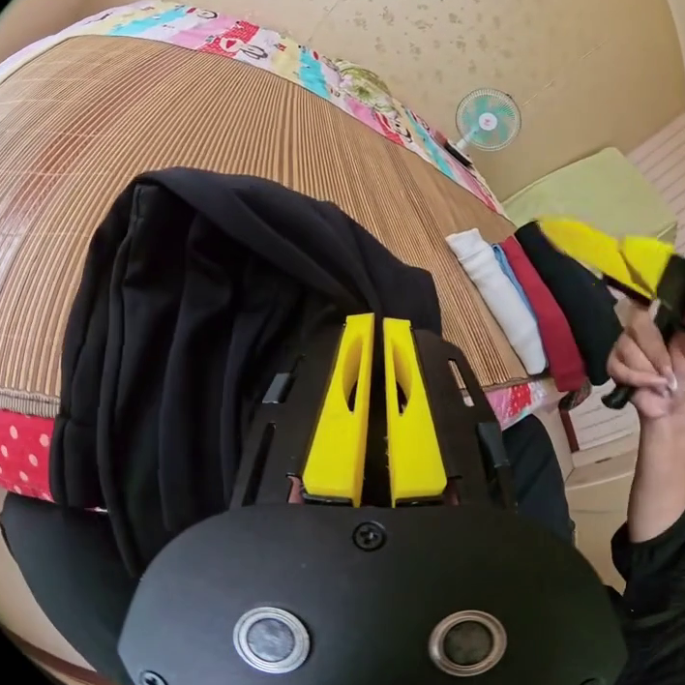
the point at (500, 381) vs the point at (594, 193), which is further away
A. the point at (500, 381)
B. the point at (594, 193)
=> B
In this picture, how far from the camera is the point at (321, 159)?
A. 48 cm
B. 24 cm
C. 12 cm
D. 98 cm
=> A
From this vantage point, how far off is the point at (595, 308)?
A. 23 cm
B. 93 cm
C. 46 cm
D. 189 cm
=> C
